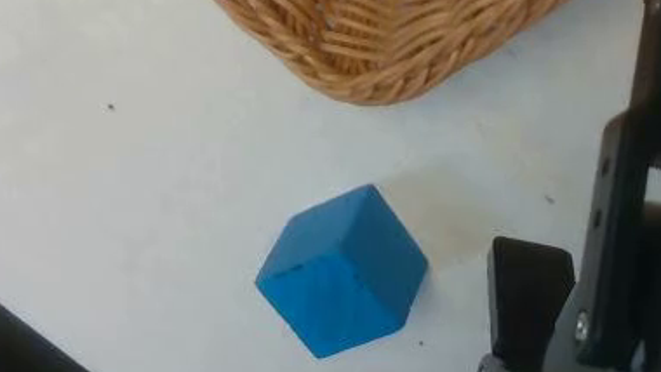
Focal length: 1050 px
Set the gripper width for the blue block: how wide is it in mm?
68 millimetres
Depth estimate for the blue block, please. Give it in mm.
442 millimetres
